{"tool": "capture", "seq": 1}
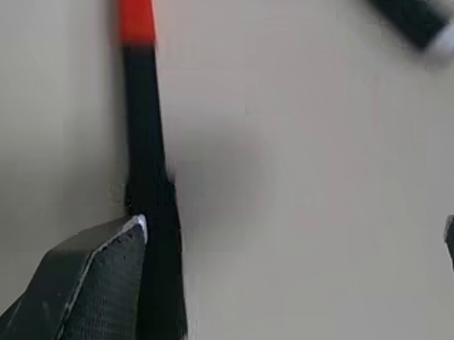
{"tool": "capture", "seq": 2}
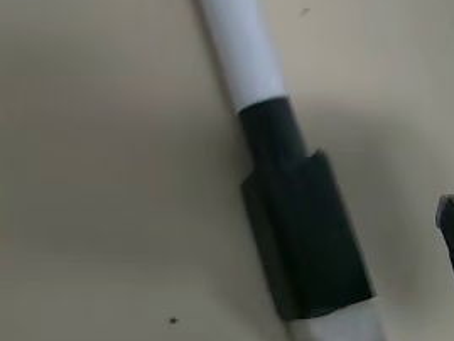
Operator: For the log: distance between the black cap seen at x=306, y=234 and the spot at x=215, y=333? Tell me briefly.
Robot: approx 2.2 centimetres
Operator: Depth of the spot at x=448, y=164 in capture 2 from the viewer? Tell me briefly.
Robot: I'd say 12.1 centimetres.
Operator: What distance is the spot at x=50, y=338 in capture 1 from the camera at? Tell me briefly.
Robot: 6.4 centimetres, roughly.
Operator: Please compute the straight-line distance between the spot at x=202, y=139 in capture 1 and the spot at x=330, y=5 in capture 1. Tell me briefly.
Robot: It's about 6.1 centimetres.
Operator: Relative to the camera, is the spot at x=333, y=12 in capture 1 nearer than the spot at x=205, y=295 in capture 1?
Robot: nope
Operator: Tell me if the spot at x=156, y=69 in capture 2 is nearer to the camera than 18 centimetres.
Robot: yep
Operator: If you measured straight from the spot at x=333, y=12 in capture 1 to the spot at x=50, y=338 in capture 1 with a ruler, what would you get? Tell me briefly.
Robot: My estimate is 13.7 centimetres.
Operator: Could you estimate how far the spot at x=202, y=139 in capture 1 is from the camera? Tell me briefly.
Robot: About 15.1 centimetres from the camera.
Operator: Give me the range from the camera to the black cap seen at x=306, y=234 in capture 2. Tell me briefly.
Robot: About 10.2 centimetres.
